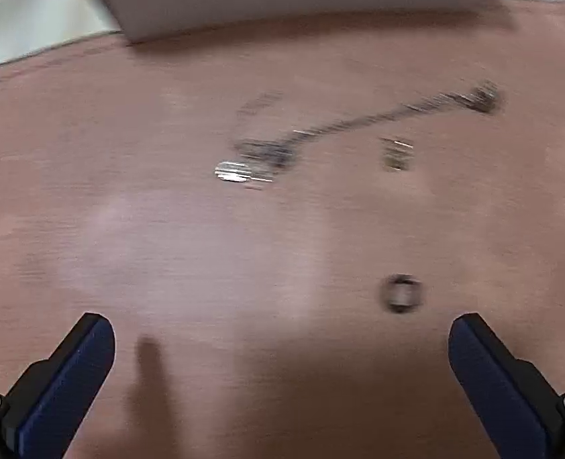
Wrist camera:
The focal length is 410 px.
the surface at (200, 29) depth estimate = 16.7 centimeters
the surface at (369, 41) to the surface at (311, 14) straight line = 3.0 centimeters
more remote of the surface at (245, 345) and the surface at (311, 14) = the surface at (311, 14)
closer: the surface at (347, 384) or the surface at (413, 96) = the surface at (347, 384)
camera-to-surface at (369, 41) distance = 16.5 centimeters
